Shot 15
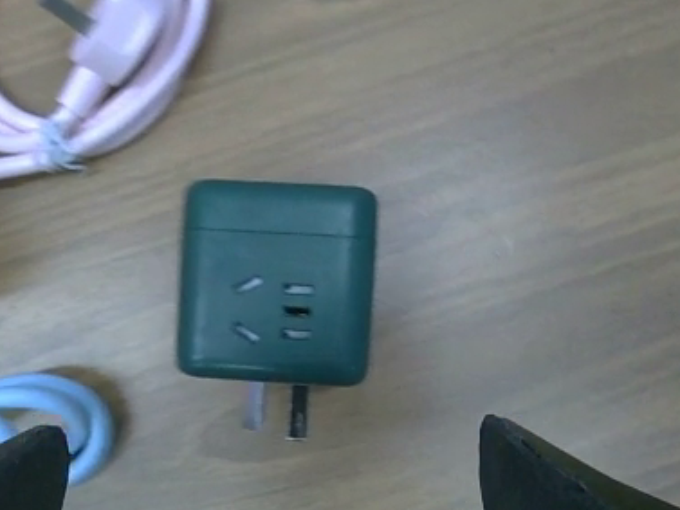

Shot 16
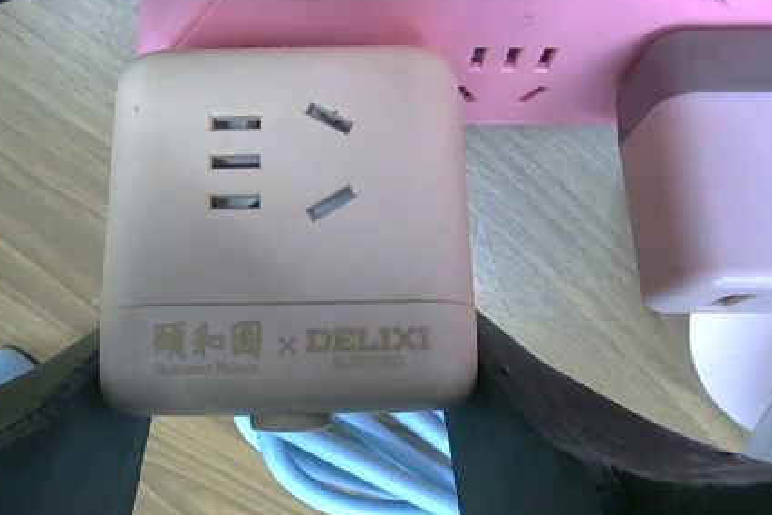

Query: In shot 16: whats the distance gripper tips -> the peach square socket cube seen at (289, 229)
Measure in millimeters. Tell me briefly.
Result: Estimated at 47 mm.
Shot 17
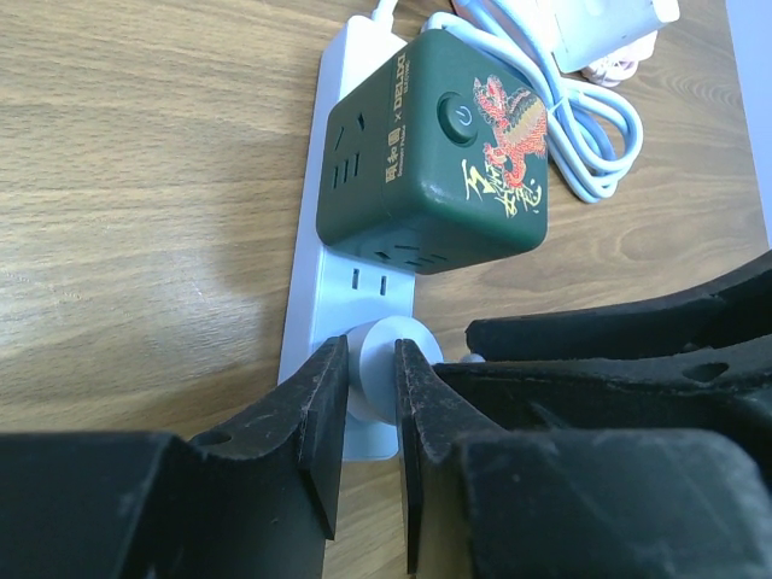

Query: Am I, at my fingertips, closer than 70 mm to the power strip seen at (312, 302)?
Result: yes
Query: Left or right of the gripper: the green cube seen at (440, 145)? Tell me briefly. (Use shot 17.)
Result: Confirmed: right.
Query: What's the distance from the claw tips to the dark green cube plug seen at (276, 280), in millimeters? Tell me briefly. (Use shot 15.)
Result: About 70 mm straight-line.
